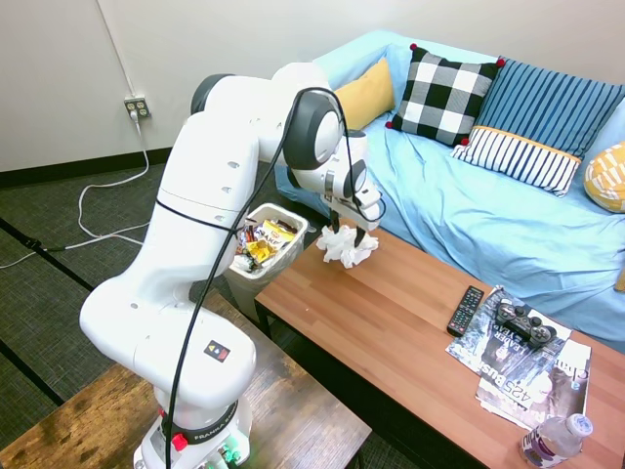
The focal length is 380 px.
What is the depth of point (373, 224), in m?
1.018
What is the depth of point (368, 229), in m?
1.022
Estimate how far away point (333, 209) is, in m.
1.126
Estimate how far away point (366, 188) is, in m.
1.001
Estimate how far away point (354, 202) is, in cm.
99.3
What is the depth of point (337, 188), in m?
0.885
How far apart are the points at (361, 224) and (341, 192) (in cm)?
17.3
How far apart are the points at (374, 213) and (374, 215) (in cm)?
0.6
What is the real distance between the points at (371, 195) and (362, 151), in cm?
12.3
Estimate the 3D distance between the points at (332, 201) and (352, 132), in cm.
23.7
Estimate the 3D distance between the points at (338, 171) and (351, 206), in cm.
19.0
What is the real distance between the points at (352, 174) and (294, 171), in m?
0.134
